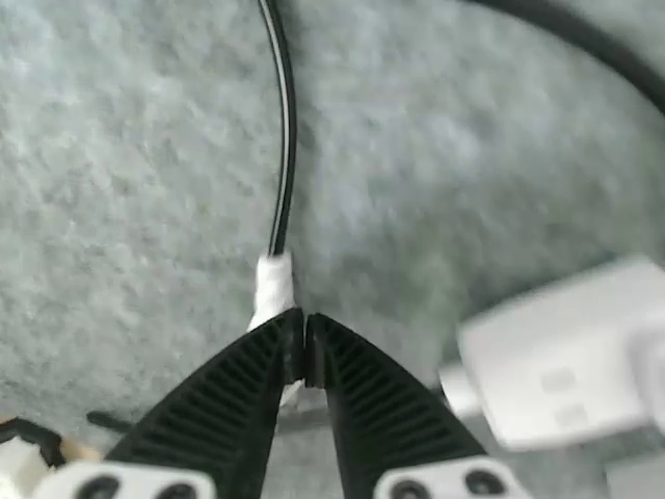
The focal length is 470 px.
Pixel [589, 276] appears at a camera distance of 11.4 cm.
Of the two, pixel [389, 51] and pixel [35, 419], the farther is pixel [35, 419].
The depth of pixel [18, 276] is 13.8 cm.
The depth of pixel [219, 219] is 12.0 cm.
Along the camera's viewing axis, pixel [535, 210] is 10.8 cm out.
